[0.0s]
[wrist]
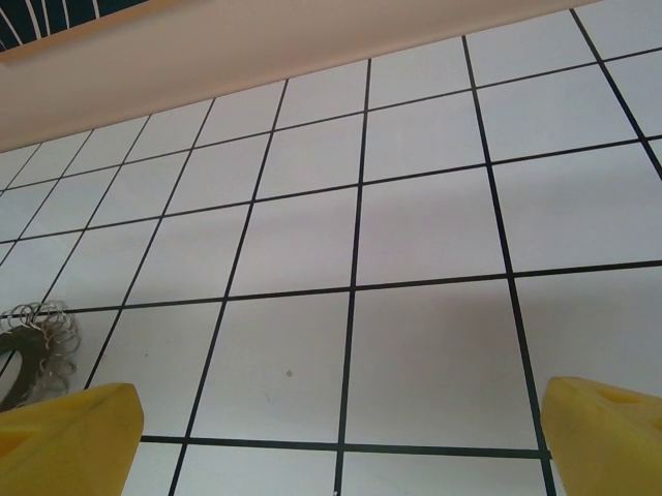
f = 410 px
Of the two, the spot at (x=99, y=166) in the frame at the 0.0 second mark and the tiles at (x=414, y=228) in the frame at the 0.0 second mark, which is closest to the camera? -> The tiles at (x=414, y=228) in the frame at the 0.0 second mark, I think.
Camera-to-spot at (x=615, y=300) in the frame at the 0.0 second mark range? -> That's 8.7 in.
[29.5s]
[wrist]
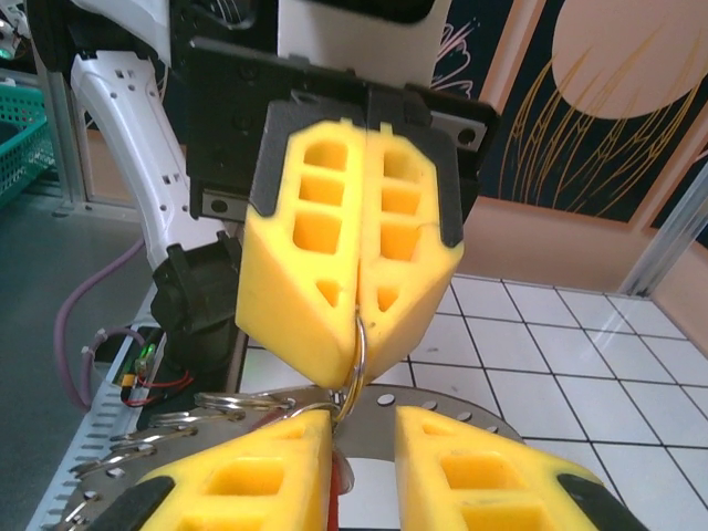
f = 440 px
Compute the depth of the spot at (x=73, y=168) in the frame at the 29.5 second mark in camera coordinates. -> The spot at (x=73, y=168) in the frame at the 29.5 second mark sits about 25.3 in away.
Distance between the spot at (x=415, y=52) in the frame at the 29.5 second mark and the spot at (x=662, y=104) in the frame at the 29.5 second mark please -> Approximately 28.2 in.
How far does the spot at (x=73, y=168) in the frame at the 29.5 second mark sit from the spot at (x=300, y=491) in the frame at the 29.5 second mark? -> Best guess: 28.9 in.
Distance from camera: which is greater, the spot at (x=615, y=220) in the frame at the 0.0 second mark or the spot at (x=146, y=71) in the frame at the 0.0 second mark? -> The spot at (x=146, y=71) in the frame at the 0.0 second mark is further away.
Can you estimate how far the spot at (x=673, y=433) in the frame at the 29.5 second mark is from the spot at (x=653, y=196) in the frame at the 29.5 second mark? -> Around 16.3 in.
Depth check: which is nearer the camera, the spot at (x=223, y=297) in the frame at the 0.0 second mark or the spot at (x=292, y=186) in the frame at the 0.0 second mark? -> The spot at (x=223, y=297) in the frame at the 0.0 second mark is in front.
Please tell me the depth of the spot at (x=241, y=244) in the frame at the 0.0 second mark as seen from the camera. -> It's about 13.3 in away.
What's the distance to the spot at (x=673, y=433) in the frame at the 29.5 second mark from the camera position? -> Its depth is about 21.1 in.
